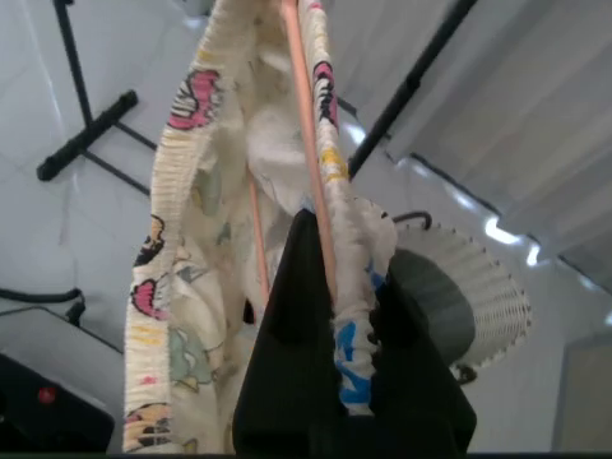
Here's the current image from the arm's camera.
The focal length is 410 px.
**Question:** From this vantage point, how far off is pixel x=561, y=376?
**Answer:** Close to 138.8 cm.

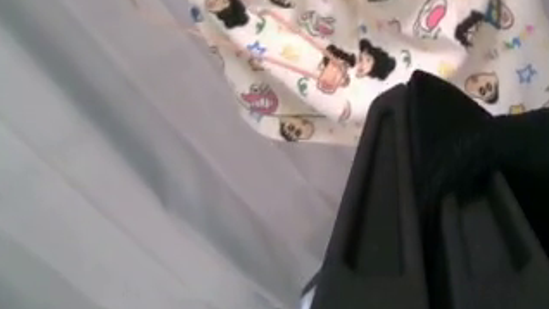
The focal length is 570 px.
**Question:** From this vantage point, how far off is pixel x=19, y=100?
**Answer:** Close to 119.7 cm.

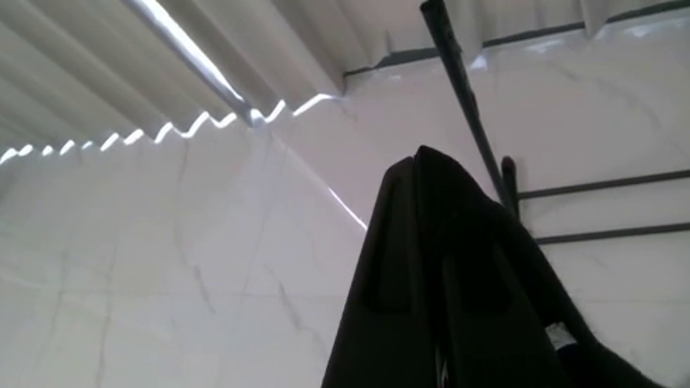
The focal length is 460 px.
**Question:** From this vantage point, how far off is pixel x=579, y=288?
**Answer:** Close to 106.0 cm.

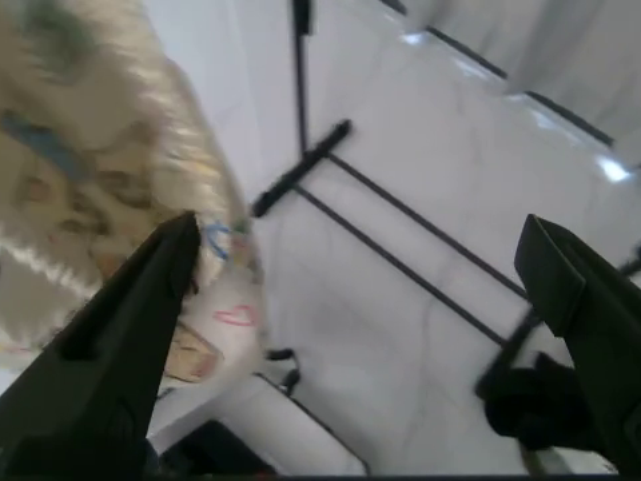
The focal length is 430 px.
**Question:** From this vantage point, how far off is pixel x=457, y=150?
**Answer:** Close to 127.5 cm.

